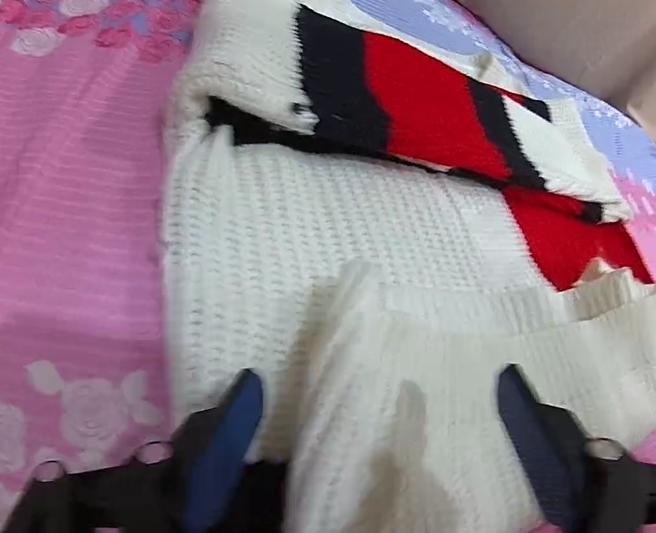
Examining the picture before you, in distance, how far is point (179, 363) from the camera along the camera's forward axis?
12.7 cm

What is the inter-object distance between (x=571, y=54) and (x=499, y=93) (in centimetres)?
40.5

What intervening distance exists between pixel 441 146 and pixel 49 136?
224 mm

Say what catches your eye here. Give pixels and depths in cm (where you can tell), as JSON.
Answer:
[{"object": "white hem", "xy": [444, 395]}, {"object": "bed cover", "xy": [21, 231]}, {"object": "small knit sweater", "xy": [313, 231], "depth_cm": 17.6}]

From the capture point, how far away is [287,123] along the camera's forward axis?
0.19 metres

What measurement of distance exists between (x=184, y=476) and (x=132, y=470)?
13mm

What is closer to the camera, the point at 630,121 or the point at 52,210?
the point at 52,210

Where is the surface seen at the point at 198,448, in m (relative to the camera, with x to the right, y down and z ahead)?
(-0.030, 0.039, 0.079)

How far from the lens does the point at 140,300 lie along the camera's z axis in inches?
5.49

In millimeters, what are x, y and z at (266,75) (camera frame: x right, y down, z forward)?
(-36, -103, 199)

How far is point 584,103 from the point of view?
0.57 meters

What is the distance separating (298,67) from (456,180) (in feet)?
0.39

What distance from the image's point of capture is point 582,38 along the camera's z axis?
504 mm

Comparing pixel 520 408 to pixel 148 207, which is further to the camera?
pixel 148 207

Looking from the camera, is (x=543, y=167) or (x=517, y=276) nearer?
(x=517, y=276)

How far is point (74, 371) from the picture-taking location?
4.55 inches

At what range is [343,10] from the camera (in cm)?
29.3

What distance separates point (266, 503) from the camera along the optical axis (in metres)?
0.11
